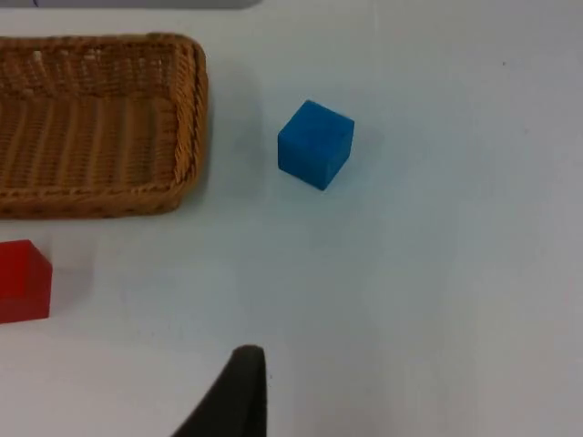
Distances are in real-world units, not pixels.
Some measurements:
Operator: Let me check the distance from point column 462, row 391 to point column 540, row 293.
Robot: 0.109 meters.
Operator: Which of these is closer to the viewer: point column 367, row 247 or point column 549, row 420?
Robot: Point column 549, row 420.
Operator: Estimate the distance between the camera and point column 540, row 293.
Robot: 0.454 meters.
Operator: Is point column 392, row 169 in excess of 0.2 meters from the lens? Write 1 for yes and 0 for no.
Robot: 1
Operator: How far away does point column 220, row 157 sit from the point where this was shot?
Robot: 0.527 meters.
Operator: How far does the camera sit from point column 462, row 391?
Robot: 0.414 meters.
